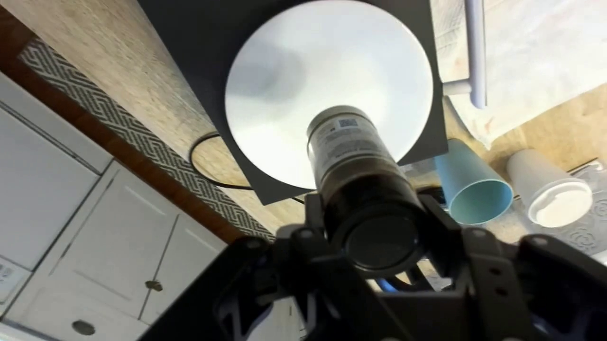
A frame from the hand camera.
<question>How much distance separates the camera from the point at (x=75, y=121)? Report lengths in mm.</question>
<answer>1499 mm</answer>
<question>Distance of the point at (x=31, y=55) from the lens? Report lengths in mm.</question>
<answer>1339 mm</answer>
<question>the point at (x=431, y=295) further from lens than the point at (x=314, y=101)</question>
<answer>No</answer>
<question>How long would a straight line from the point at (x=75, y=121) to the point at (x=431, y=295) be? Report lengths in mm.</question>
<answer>1758 mm</answer>
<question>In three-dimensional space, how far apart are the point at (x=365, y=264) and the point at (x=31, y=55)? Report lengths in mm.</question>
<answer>1682 mm</answer>
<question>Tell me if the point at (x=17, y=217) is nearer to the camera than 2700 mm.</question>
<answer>Yes</answer>
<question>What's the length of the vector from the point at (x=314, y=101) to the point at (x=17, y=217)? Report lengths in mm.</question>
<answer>1244 mm</answer>
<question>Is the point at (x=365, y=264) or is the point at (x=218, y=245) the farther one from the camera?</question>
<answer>The point at (x=218, y=245)</answer>
